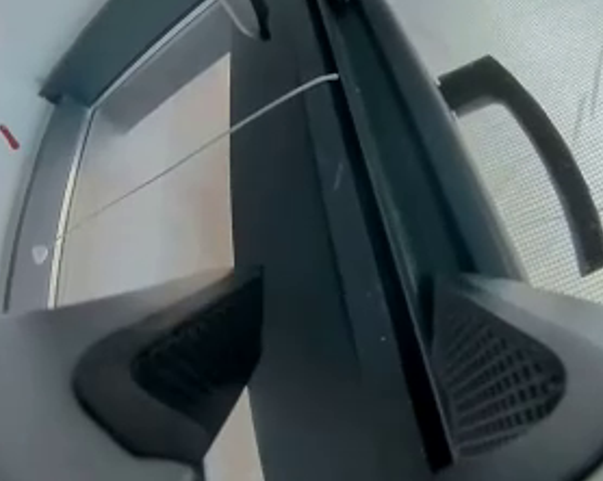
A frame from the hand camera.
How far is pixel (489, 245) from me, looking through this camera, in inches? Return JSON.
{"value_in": 4.0}
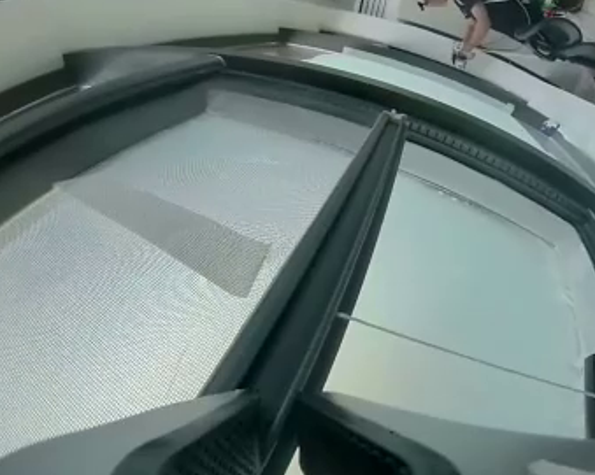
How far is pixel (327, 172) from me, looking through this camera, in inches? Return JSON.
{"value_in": 15.5}
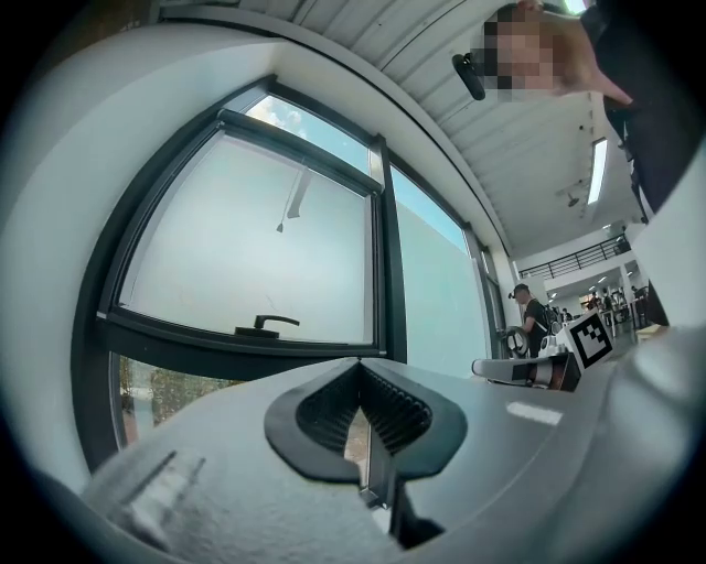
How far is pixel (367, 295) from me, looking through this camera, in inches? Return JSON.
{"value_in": 25.8}
